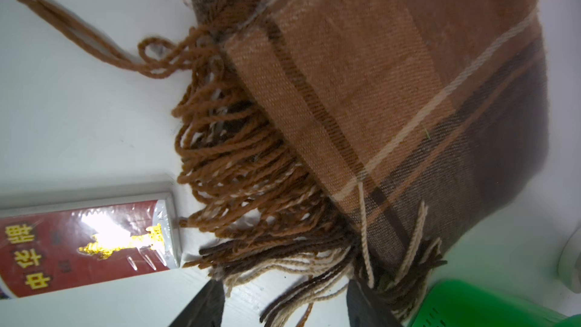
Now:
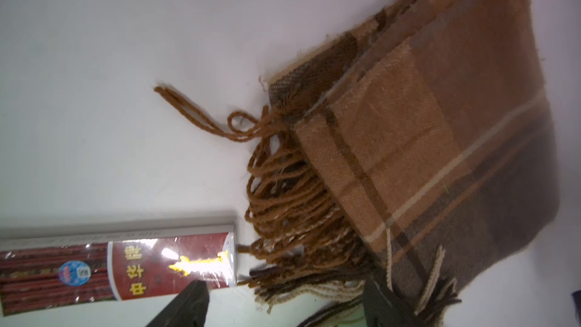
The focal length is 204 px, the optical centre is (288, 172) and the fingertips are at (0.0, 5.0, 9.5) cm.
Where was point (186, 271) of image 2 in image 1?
[105, 254]
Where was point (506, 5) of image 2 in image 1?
out of view
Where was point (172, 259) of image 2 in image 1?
[81, 239]
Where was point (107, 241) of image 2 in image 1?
out of view
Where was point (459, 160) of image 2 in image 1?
[442, 97]
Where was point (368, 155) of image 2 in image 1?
[330, 88]
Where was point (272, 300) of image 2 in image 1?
[230, 281]
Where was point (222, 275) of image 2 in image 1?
[157, 255]
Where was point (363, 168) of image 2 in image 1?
[324, 105]
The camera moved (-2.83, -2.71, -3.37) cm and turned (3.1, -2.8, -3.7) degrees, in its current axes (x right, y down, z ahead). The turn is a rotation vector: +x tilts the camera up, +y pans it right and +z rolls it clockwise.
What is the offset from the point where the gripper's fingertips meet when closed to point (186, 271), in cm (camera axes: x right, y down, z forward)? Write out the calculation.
In image 1: (105, 254)
Lens distortion: small
Without the rotation = (105, 254) rotated by (-3.1, 2.8, 3.7) degrees = (114, 252)
Shift in x = 114 - 186 = -72 px
Pixels from centre = 114 - 288 = -174 px
Depth = (focal length * move right - pixels from centre * move ahead) / shift = (204 * (-2.83) - (-174) * (-3.37)) / (-72) = (-577.32 - 586.38) / (-72) = -1163.7 / (-72) = 16.2 cm
Right of the camera: about -8.2 cm
Down from the camera: about 7.4 cm
From the fingertips = (right, down, depth) - fingertips = (-8.2, 7.4, 16.2) - (0.0, 5.0, 9.5) = (-8.2, 2.4, 6.7) cm
Would the fingertips close on that exact spot? no
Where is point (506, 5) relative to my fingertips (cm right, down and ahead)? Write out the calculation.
In image 1: out of view, so can't triangulate
Depth: about 16.8 cm
Right of the camera: about 18.1 cm
Down from the camera: about -12.9 cm
From the fingertips = (right, down, depth) - fingertips = (18.1, -12.9, 16.8) - (0.0, 5.0, 9.5) = (18.1, -17.9, 7.3) cm
Would the fingertips close on that exact spot? no
